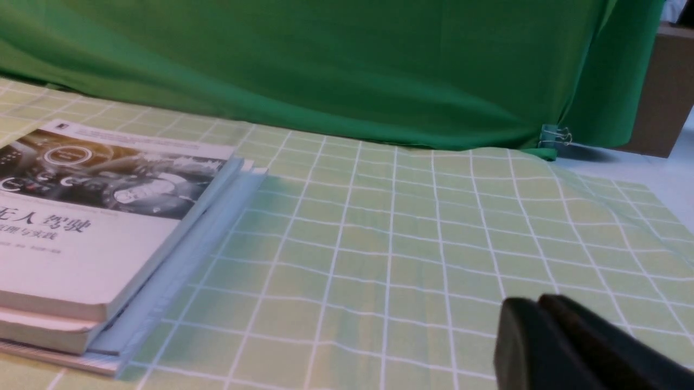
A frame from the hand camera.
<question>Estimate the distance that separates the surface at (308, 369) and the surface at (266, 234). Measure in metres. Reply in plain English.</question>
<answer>The distance separating the surface at (308, 369) and the surface at (266, 234) is roughly 0.160m.</answer>
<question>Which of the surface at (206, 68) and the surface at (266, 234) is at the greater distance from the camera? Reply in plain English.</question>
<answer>Of the surface at (206, 68) and the surface at (266, 234), the camera is farther from the surface at (206, 68).</answer>
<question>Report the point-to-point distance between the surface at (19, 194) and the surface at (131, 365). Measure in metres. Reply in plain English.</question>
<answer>The actual distance between the surface at (19, 194) and the surface at (131, 365) is close to 0.160m.</answer>
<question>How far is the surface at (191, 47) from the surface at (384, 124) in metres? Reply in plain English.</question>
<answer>distance from the surface at (191, 47) to the surface at (384, 124) is roughly 0.278m</answer>
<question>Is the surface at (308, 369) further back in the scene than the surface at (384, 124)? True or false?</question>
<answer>false</answer>
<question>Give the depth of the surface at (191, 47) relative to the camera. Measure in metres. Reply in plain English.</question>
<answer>Seen from the camera, the surface at (191, 47) lies at a depth of 0.661m.</answer>
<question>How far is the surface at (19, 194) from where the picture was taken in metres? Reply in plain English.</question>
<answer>The range from the camera to the surface at (19, 194) is 0.363m.</answer>
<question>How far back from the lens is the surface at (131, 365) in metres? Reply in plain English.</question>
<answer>The surface at (131, 365) has a depth from the camera of 0.311m.</answer>
